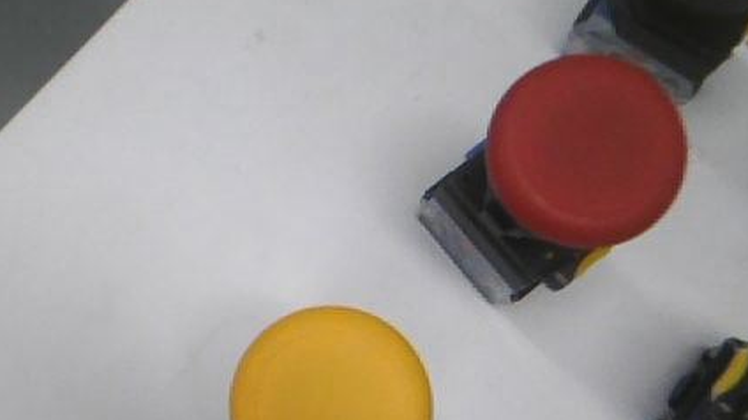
Question: Which would survive longer if the image were gradually cropped from the right: the yellow button at pixel column 330, row 397 or the red button at pixel column 584, row 152?
A) the yellow button
B) the red button
Answer: A) the yellow button

Question: If a robot used the red button at pixel column 584, row 152's position as its estimate of where the yellow button at pixel column 330, row 397 is, which way would that estimate be off in the image, left or right?
A) right
B) left
Answer: A) right

